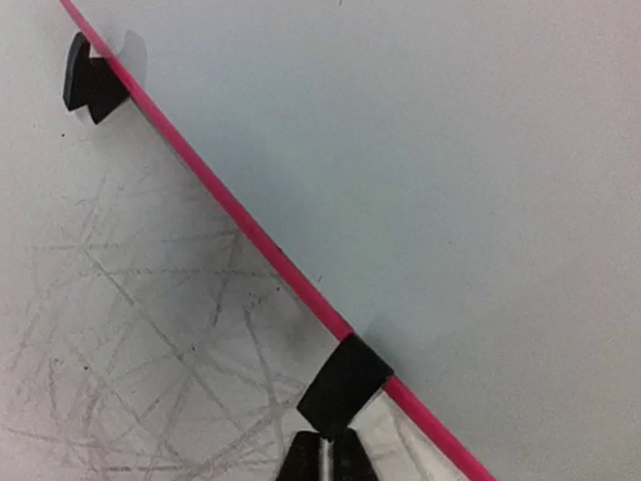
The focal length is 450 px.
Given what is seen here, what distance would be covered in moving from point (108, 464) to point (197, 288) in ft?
0.235

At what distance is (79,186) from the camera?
165 millimetres

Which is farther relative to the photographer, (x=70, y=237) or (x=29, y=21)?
(x=29, y=21)

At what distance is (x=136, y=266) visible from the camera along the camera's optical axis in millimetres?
153

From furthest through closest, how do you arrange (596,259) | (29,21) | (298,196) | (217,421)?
(29,21), (217,421), (298,196), (596,259)

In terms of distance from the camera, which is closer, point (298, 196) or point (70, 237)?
point (298, 196)

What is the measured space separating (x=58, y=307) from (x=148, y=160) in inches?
2.70

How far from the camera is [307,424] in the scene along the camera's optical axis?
0.439 feet

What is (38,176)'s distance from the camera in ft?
0.552

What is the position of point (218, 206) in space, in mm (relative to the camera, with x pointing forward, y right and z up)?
(160, -37, 12)

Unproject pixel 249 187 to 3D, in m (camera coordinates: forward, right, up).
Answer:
(0.125, -0.020, 0.015)

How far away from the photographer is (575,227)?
67 millimetres

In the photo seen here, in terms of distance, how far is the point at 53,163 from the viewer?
17.0cm

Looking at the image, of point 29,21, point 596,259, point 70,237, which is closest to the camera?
point 596,259

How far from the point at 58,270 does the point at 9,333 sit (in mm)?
34

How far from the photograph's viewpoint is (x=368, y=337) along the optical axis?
113 millimetres

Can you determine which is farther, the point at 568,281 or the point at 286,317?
the point at 286,317

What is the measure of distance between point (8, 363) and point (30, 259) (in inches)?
1.69

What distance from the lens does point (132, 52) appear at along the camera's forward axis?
0.481 ft

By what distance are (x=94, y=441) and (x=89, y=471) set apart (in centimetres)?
1.1

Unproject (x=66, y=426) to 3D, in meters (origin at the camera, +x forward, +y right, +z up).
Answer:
(0.133, -0.091, -0.067)

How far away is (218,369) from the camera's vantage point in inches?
5.53
